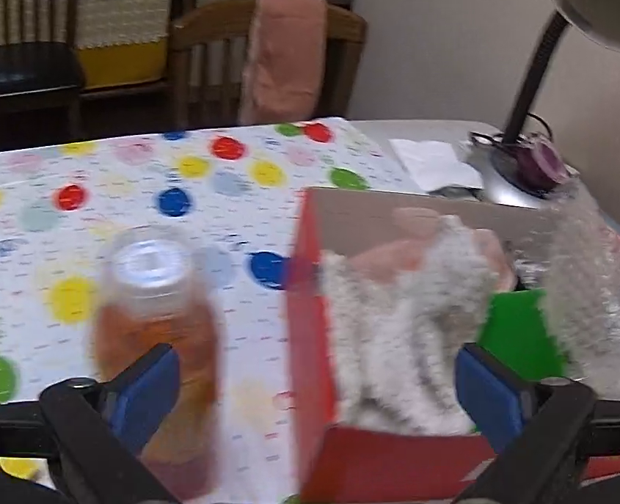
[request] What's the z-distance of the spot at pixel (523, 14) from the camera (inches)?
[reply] It's about 31.0 inches away.
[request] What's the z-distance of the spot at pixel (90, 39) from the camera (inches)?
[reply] Approximately 65.9 inches.
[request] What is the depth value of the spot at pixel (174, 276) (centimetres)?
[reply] It's roughly 21.7 centimetres from the lens.
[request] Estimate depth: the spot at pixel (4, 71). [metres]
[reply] Its depth is about 1.375 metres.
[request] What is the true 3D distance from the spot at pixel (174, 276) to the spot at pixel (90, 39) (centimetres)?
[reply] Estimated: 177.1 centimetres.
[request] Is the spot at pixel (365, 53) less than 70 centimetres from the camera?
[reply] nope
